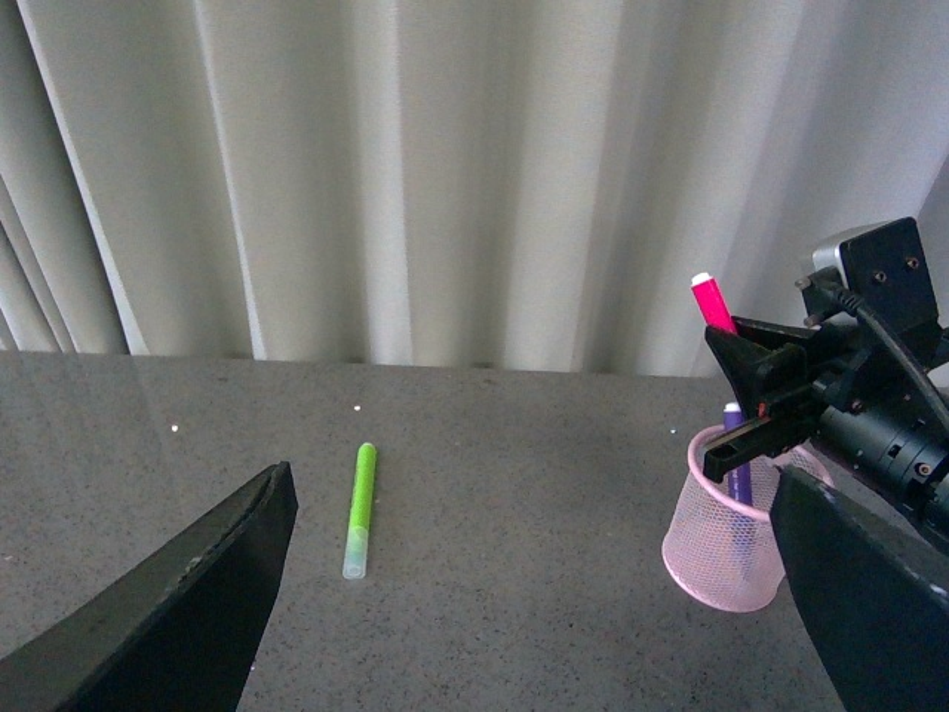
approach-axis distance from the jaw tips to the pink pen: 8.0 inches.
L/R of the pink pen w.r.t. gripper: Right.
